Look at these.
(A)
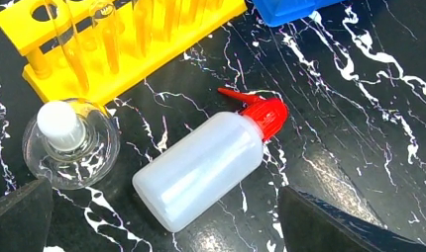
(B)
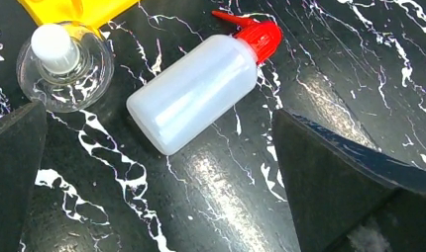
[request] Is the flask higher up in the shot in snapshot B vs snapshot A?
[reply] yes
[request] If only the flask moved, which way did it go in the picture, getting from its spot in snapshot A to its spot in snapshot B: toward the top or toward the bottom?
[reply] toward the top
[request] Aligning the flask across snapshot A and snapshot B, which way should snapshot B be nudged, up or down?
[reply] down
